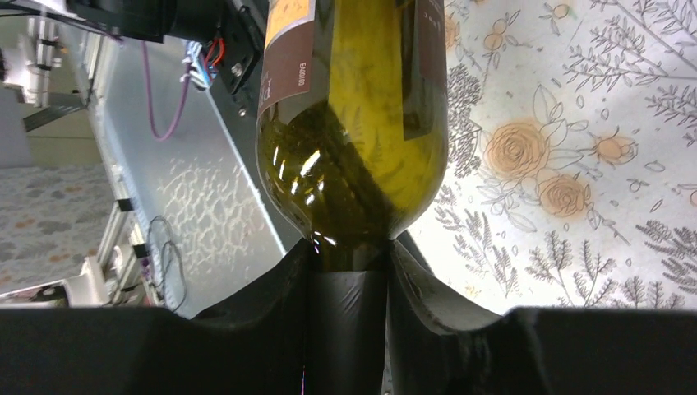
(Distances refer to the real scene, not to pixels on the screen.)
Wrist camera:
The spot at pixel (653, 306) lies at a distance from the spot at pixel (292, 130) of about 23.0cm.
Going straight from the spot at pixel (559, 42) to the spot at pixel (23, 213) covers 224.6cm.
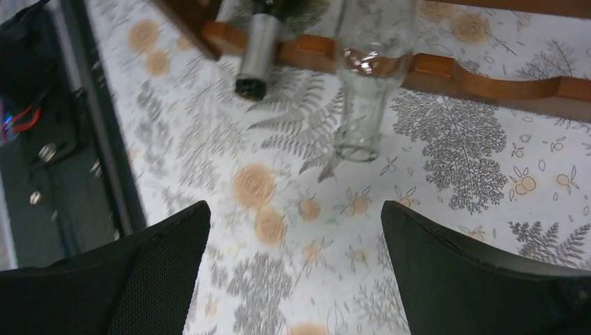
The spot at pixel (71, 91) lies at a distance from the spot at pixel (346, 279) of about 35.9cm.
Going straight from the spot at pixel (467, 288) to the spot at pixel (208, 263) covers 24.4cm.
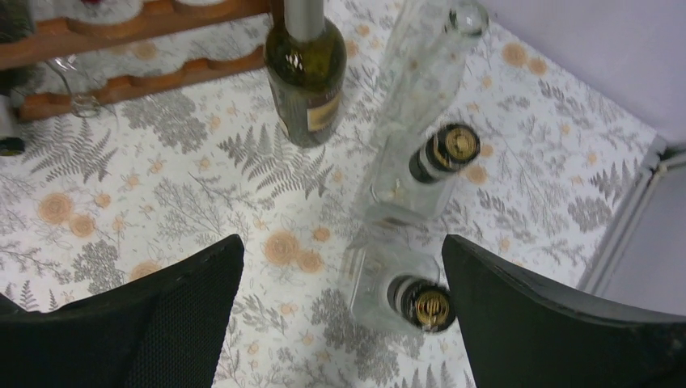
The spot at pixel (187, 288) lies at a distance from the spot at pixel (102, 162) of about 45.7cm.
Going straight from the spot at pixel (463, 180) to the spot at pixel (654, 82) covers 29.6cm.
